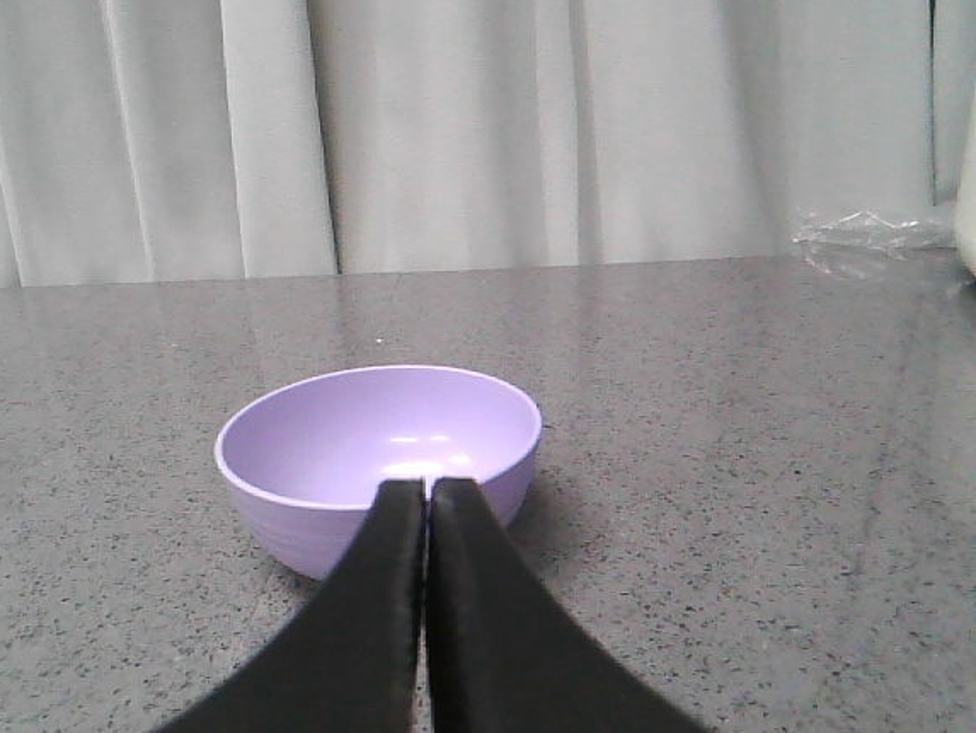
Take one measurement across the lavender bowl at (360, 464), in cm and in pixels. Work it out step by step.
Real span: about 12.5 cm
Opposite edges: (233, 502), (537, 412)
Span in the image = sqrt((537 - 233)^2 + (502 - 412)^2) = 317 px
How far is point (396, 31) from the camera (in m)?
0.776
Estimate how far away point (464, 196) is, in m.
0.801
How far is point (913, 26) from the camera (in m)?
0.722
